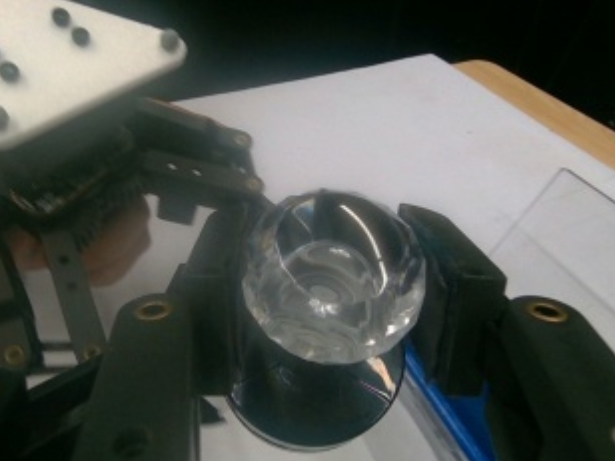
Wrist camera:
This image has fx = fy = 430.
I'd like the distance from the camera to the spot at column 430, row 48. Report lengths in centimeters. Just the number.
139.8
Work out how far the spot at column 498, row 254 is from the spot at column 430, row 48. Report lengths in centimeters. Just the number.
125.4
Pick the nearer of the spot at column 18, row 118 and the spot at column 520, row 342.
spot at column 520, row 342
